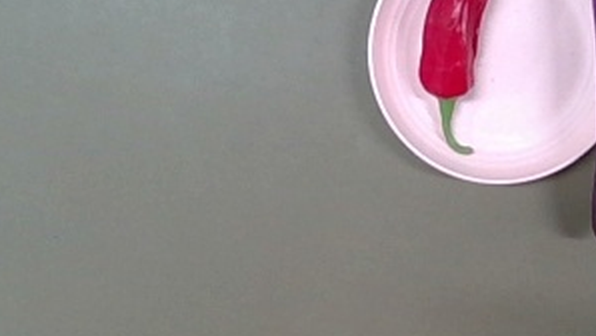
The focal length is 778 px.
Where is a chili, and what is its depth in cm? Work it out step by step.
Pixel: (456, 16)
Opposite edges: (424, 25), (479, 33)
Size in pixels = sqrt((479 - 424)^2 + (33 - 25)^2) = 56 px
Actual size ≈ 4.1 cm
Depth = focal length * actual size / size in pixels = 778 * 4.1 / 56 = 57.0 cm
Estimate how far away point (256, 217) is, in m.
0.630
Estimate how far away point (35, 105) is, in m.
0.627
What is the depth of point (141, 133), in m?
0.626
